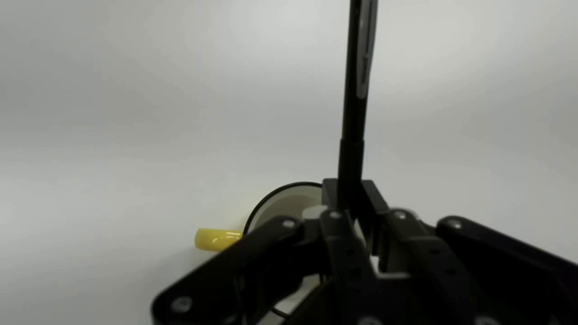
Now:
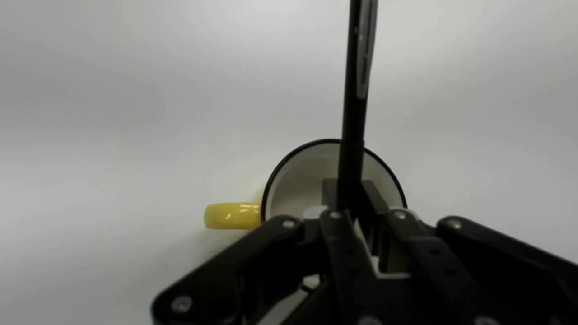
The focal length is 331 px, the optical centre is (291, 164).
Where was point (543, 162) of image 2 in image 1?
[512, 207]
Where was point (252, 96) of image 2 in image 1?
[248, 131]
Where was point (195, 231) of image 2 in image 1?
[186, 249]
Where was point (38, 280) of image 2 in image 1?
[47, 282]
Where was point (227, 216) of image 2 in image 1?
[214, 240]
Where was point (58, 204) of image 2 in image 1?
[70, 216]
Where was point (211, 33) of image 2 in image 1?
[216, 73]
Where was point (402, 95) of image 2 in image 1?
[385, 137]
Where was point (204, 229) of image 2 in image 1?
[194, 248]
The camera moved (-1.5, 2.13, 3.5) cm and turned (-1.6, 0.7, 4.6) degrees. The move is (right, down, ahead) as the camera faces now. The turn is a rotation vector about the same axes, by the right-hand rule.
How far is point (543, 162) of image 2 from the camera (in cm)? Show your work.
Match in image 1: (512, 207)
Lens distortion: small
Without the rotation = (512, 207) rotated by (1.6, -0.7, -4.6) degrees = (508, 180)
Disparity in x = 508 − 543 = -35 px
Pixels from centre = 508 − 291 = 217 px
Depth = (focal length × move right − pixels from centre × move ahead) / disparity = (331 × (-1.5) − 217 × 3.5) / (-35) = (-496.5 − 759.5) / (-35) = -1256 / (-35) = 35.9 cm
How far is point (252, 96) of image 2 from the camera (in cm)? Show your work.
Match in image 1: (248, 131)
Lens distortion: small
Without the rotation = (248, 131) rotated by (1.6, -0.7, -4.6) degrees = (241, 125)
Disparity in y = 125 − 96 = 29 px
Pixels from centre = 125 − 164 = -39 px
Depth = (focal length × move down − pixels from centre × move ahead) / disparity = (331 × 2.13 − (-39) × 3.5) / 29 = (705.03 − (-136.5)) / 29 = 841.53 / 29 = 29.0 cm
